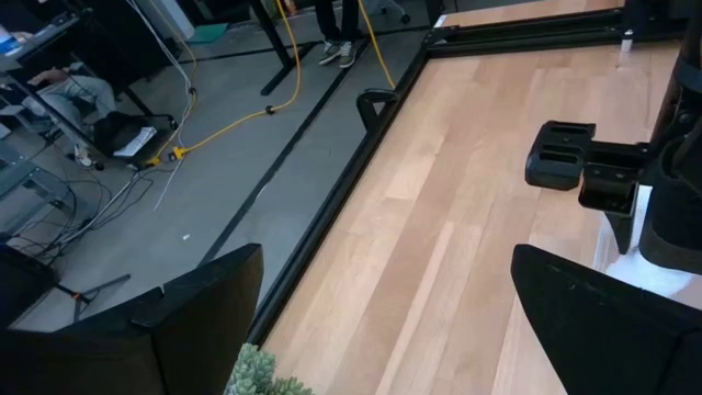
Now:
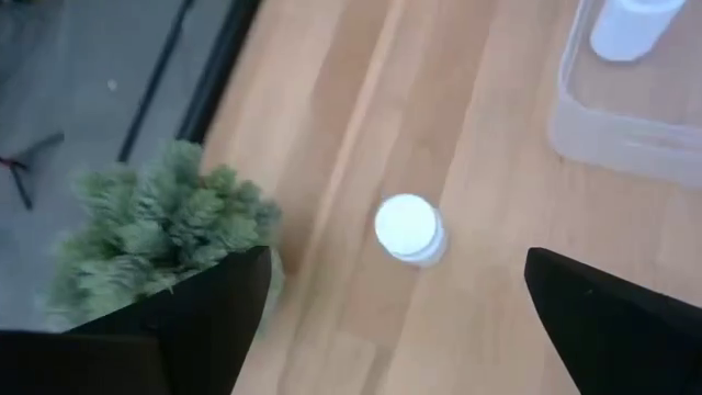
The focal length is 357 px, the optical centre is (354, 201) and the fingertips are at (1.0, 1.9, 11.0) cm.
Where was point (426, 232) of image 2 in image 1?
out of view
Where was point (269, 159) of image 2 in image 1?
[320, 370]
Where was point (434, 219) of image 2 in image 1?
out of view
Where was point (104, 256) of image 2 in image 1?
out of view
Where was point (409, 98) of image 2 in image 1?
[453, 322]
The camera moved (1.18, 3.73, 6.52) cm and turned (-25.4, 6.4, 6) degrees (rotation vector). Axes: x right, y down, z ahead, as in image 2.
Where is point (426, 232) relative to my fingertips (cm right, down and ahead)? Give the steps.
In image 1: out of view, so can't triangulate
Estimated depth ≈ 19.9 cm
Right of the camera = (x - centre x) × depth / focal length = (426 - 354) × 19.9 / 357 = 4.0 cm
Down from the camera = (y - centre y) × depth / focal length = (232 - 201) × 19.9 / 357 = 1.7 cm
Offset = (right, down, depth) - fingertips = (4.0, 1.7, 19.9) - (1.0, 1.9, 11.0) = (3.0, -0.2, 8.9) cm
Between the fingers? no
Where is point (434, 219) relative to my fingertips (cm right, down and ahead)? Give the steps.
In image 1: out of view, so can't triangulate
Estimated depth ≈ 20.1 cm
Right of the camera = (x - centre x) × depth / focal length = (434 - 354) × 20.1 / 357 = 4.5 cm
Down from the camera = (y - centre y) × depth / focal length = (219 - 201) × 20.1 / 357 = 1.0 cm
Offset = (right, down, depth) - fingertips = (4.5, 1.0, 20.1) - (1.0, 1.9, 11.0) = (3.5, -0.9, 9.1) cm
Between the fingers? no
